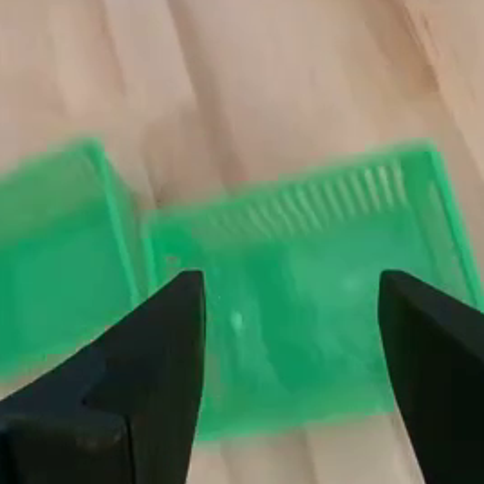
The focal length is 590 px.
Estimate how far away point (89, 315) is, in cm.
35.7
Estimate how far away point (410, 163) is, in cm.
28.8
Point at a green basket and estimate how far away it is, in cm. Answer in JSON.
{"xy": [291, 244], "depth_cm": 33.5}
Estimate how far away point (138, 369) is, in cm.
6.7
